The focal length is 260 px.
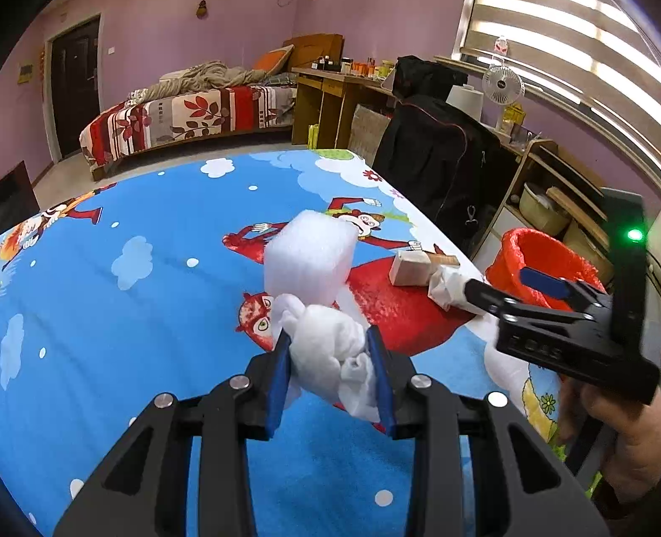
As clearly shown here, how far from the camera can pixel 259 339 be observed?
188 millimetres

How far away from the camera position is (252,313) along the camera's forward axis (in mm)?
204

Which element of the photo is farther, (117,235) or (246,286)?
(117,235)

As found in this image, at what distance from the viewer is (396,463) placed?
5.20 inches

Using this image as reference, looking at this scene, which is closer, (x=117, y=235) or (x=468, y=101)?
(x=117, y=235)

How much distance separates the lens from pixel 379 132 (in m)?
1.138

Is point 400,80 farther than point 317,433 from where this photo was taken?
Yes

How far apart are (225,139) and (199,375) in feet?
8.150

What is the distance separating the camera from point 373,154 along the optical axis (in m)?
1.221

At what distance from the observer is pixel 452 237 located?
33.34 inches

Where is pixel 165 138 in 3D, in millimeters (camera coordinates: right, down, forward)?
(-1301, -1030, 1552)

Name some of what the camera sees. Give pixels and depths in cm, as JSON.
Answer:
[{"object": "white foam block", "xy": [309, 256], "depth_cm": 17.0}, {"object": "counter", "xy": [143, 330], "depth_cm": 17.2}]

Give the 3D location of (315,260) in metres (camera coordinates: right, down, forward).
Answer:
(-0.010, -0.005, 0.169)

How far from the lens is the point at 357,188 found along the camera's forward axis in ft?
1.258

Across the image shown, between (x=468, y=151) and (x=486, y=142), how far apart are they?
9.9 centimetres

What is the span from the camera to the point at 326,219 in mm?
205

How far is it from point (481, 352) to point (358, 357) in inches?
6.75

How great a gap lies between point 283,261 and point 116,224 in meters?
0.278
